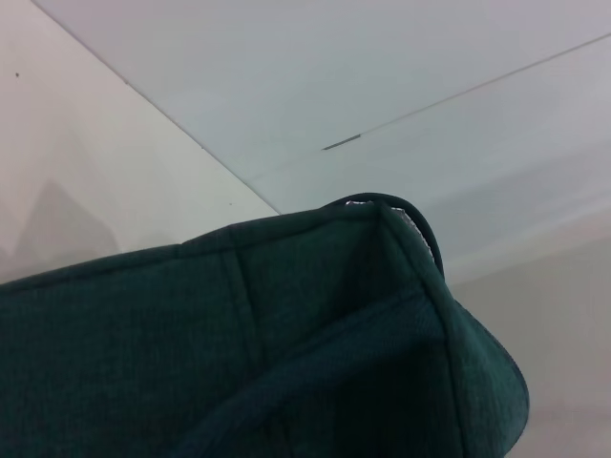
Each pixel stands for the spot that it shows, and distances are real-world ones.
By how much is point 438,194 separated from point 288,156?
284 mm

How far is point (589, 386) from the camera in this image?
1.306m

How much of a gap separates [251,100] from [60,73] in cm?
18.1

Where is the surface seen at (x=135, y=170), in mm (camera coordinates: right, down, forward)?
(-116, -43, 412)

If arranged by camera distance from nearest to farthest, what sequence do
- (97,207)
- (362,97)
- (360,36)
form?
(97,207) < (360,36) < (362,97)

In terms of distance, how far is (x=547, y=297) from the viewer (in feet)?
4.384

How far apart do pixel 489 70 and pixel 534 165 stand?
28.8 cm

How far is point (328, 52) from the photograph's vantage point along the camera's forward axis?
468 mm

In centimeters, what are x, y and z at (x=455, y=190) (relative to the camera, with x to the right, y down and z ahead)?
(21.7, -5.7, 81.1)

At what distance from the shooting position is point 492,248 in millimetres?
1150

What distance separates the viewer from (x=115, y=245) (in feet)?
1.151

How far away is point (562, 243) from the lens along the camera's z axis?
1258 millimetres

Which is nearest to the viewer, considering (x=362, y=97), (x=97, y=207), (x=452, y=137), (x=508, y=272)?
(x=97, y=207)

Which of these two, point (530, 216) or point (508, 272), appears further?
point (508, 272)

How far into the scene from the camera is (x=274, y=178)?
0.665 metres

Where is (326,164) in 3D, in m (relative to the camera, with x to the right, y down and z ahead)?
(0.031, -0.076, 0.657)

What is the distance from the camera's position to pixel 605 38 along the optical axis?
535mm

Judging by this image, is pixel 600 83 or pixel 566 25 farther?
pixel 600 83

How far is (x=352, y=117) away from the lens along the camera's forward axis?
570 millimetres

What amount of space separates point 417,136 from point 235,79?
0.245 metres

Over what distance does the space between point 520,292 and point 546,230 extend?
278 millimetres

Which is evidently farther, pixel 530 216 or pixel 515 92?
pixel 530 216

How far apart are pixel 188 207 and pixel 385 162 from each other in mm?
283
